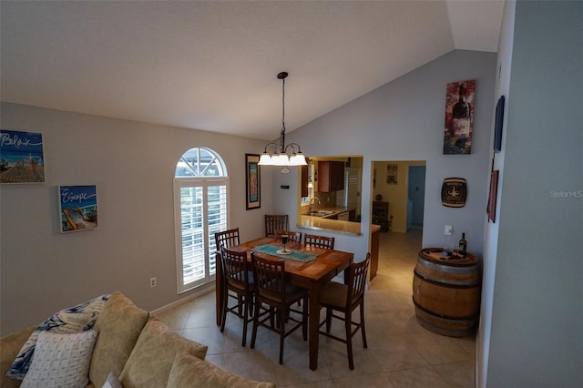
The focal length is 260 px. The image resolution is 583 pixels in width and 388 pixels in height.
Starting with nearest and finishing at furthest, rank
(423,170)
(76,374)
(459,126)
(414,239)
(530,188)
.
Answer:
(530,188) → (76,374) → (459,126) → (414,239) → (423,170)

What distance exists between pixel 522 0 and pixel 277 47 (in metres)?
1.75

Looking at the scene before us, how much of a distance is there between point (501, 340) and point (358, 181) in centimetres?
655

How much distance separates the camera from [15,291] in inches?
91.8

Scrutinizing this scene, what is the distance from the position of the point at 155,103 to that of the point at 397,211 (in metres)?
7.04

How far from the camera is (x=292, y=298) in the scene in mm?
2721

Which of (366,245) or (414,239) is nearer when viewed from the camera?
(366,245)

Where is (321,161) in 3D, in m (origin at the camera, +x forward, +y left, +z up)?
(6.02, -0.68, 0.74)

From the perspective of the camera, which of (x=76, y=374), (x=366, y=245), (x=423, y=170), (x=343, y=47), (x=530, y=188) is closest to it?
(x=530, y=188)

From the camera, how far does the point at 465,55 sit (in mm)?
3316

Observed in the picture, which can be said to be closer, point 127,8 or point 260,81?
point 127,8

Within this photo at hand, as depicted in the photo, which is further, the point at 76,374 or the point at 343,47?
the point at 343,47

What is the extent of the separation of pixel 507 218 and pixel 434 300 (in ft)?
6.51

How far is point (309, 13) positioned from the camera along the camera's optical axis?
6.93 feet

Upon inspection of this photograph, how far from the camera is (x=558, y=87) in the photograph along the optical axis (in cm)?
130

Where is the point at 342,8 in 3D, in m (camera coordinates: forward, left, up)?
(2.14, -0.42, 1.51)

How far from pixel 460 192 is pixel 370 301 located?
1.95 metres

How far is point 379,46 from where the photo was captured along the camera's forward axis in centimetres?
283

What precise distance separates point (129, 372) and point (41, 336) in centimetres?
69

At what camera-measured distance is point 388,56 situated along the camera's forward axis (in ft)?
10.1

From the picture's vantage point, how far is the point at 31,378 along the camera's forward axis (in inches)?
62.9

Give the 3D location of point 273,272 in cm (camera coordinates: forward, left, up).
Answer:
(254, 17, -76)

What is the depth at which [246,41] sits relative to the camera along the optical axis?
7.40ft
